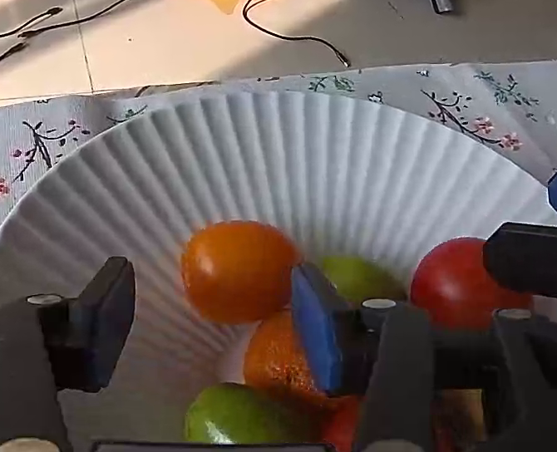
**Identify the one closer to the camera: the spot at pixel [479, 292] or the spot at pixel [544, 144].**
The spot at pixel [479, 292].

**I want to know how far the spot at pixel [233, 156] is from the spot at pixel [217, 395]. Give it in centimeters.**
8.9 centimetres.

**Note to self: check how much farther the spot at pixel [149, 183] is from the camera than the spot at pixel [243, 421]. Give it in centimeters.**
4.7 centimetres.

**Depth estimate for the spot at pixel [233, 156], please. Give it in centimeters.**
21.2 centimetres.

